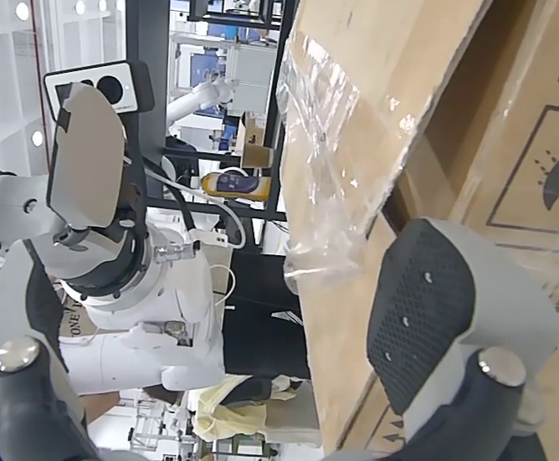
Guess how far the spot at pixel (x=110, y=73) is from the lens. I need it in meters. Close to 0.253 m.
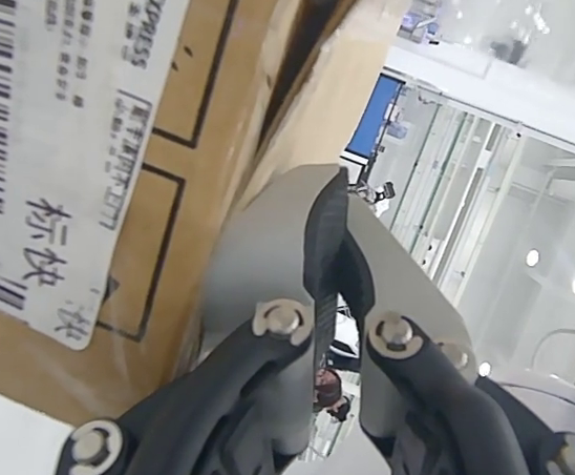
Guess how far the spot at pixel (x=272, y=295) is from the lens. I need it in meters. Close to 0.098 m.
